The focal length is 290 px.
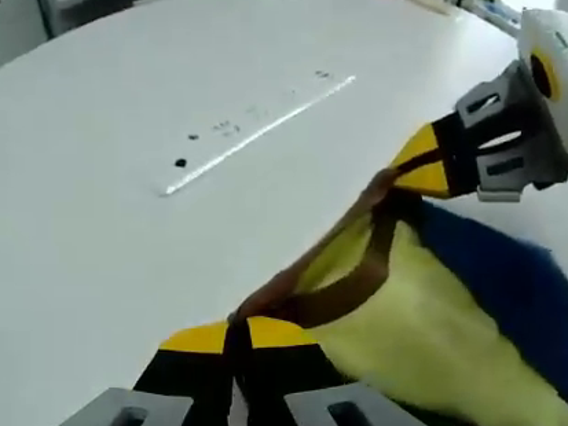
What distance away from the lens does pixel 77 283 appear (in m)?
0.158

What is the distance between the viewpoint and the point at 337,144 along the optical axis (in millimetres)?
264

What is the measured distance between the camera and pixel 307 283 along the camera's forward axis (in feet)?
0.538

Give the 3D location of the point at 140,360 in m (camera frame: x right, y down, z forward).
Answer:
(-0.079, 0.089, 0.139)

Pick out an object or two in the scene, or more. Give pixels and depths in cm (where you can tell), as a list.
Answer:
- garment (442, 324): 15.8 cm
- white table (70, 199): 19.5 cm
- clear strip (256, 133)

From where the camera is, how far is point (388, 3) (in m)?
0.747

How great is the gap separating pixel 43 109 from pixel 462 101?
45.0 centimetres

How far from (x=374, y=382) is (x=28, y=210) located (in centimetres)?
28.8

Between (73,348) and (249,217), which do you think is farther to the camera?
(249,217)

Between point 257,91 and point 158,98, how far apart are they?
0.113 meters

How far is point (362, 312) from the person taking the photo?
0.521 ft

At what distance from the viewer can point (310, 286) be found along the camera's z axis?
16.5 centimetres

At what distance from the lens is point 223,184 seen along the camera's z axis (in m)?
0.223

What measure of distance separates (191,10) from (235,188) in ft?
1.754

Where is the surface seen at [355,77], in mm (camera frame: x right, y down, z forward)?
(101, -178, 355)

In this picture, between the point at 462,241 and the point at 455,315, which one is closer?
the point at 455,315

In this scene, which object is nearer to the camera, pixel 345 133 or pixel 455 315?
pixel 455 315

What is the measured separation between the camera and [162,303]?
0.163 m
